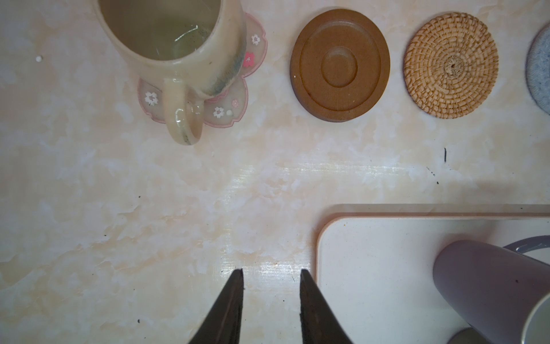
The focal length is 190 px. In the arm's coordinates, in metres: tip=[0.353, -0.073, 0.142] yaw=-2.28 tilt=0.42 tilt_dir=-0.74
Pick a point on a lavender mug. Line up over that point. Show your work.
Lavender mug: at (482, 282)
Going straight down, the gripper lands at: (266, 209)
Error right in the image ≈ 0.205 m
Error up in the image ≈ -0.055 m
Image right, in the arm's axes = (cos(yaw), sin(yaw)) = (cos(-2.28), sin(-2.28)) = (-0.651, -0.759)
Image up, in the arm's axes = (-sin(yaw), cos(yaw)) = (0.759, -0.651)
Move = error right × image right + error up × image up = 0.205 × (-0.651, -0.759) + (-0.055) × (0.759, -0.651) = (-0.175, -0.120) m
Goal = tip + move = (0.353, -0.073) + (-0.175, -0.120) = (0.178, -0.193) m
Distance to move = √((-0.175)² + (-0.120)²) = 0.212 m
Lined up before the move (within 0.02 m)? 0.212 ≥ 0.02, so no
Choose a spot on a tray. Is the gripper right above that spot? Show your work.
Tray: at (372, 268)
Going straight down, the gripper lands at: (266, 209)
Error right in the image ≈ 0.128 m
Error up in the image ≈ -0.068 m
Image right, in the arm's axes = (cos(yaw), sin(yaw)) = (cos(-2.28), sin(-2.28)) = (-0.651, -0.759)
Image up, in the arm's axes = (-sin(yaw), cos(yaw)) = (0.759, -0.651)
Move = error right × image right + error up × image up = 0.128 × (-0.651, -0.759) + (-0.068) × (0.759, -0.651) = (-0.135, -0.053) m
Goal = tip + move = (0.353, -0.073) + (-0.135, -0.053) = (0.218, -0.126) m
Distance to move = √((-0.135)² + (-0.053)²) = 0.145 m
Lined up (within 0.02 m)? 0.145 ≥ 0.02, so no
